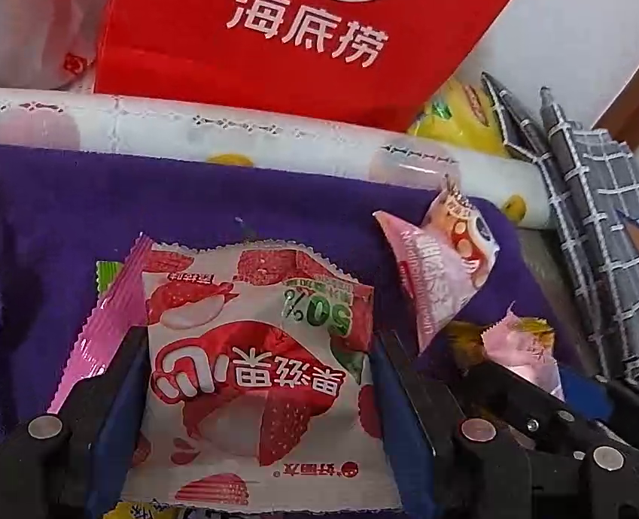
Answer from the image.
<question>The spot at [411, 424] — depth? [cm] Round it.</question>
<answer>8</answer>
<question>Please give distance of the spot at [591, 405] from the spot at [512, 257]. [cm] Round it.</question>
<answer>15</answer>
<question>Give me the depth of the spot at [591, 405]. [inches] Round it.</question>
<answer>7</answer>
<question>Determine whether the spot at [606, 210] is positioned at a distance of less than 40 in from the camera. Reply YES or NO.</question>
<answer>YES.</answer>
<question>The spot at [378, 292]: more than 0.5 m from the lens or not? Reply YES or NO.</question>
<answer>NO.</answer>
